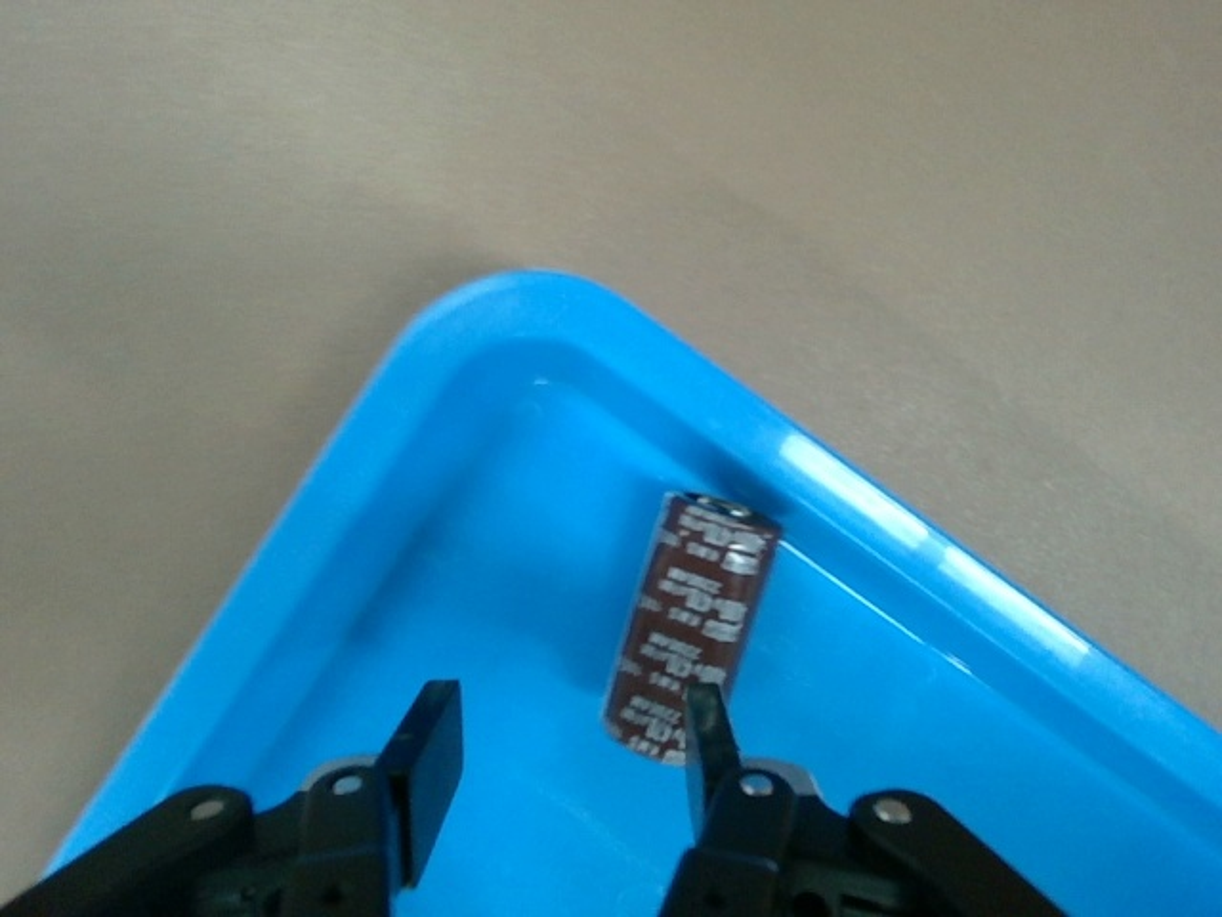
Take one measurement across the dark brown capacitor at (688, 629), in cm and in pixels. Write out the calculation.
Physical size ≈ 2.7 cm
Endpoints: (632, 612), (743, 647)
Apparent size = √((743 - 632)² + (647 - 612)²) = 116 px
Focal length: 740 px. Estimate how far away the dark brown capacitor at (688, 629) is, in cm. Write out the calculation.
Depth = focal length × physical size / apparent size = 740 × 2.7 / 116 = 17.2 cm
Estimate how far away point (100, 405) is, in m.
0.192
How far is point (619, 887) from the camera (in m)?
0.202
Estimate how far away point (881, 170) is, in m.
0.182
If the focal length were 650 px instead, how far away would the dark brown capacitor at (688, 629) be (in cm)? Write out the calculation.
Depth = focal length × physical size / apparent size = 650 × 2.7 / 116 = 15.1 cm
